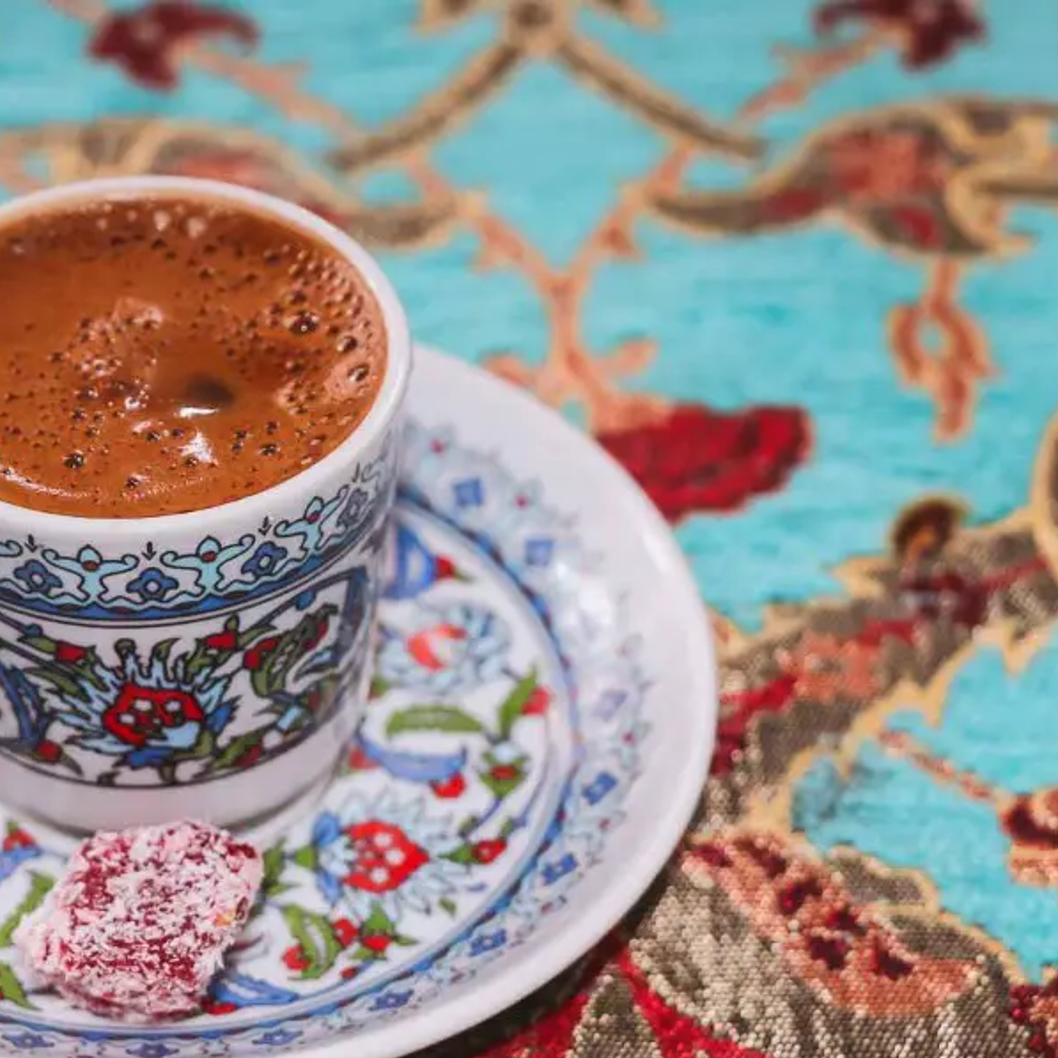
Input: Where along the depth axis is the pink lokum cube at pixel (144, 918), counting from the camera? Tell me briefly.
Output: The camera is 26.4 centimetres from the pink lokum cube at pixel (144, 918).
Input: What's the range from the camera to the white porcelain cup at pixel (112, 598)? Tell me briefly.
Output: The depth is 25.6 centimetres.
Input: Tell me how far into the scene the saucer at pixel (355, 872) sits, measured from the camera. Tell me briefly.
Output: Looks like 28.4 centimetres.
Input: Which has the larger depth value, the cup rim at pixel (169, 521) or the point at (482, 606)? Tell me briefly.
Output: That would be the point at (482, 606).
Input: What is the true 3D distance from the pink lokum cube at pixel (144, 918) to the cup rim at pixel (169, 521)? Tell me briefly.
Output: roughly 4.4 centimetres
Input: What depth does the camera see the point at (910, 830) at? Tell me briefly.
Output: The point at (910, 830) sits about 29.1 centimetres away.
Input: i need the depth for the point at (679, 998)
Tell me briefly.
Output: Close to 27.4 centimetres.
